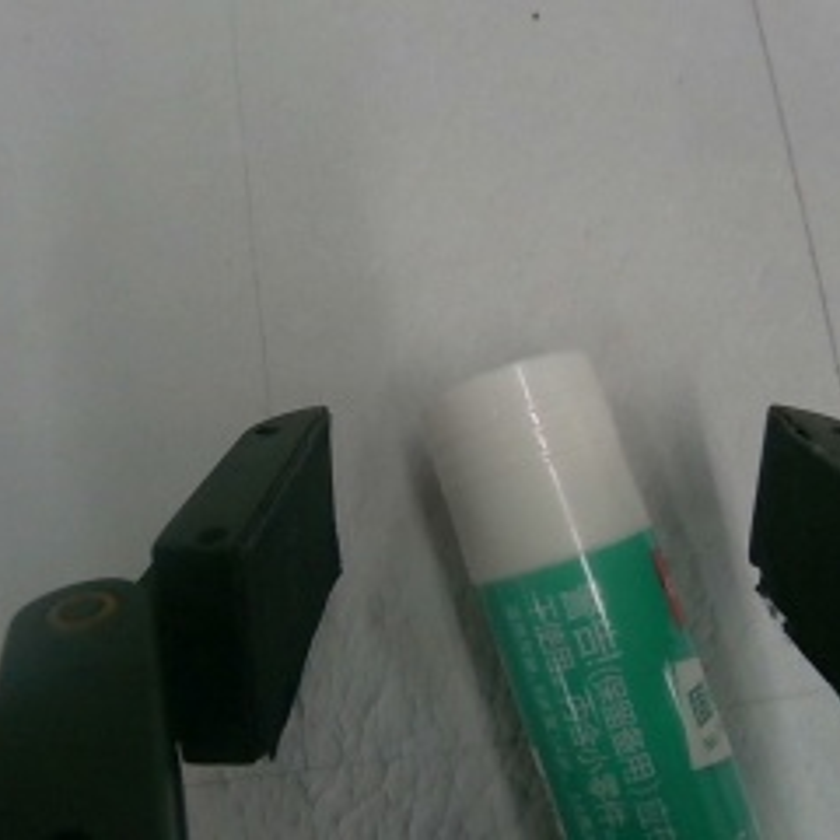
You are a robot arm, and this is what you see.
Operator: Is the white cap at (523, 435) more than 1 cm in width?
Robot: Yes.
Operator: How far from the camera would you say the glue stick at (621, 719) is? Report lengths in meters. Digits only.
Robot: 0.091
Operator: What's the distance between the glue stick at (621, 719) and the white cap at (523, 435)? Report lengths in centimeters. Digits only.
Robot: 3.6
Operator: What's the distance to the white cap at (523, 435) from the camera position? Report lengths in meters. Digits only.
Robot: 0.097
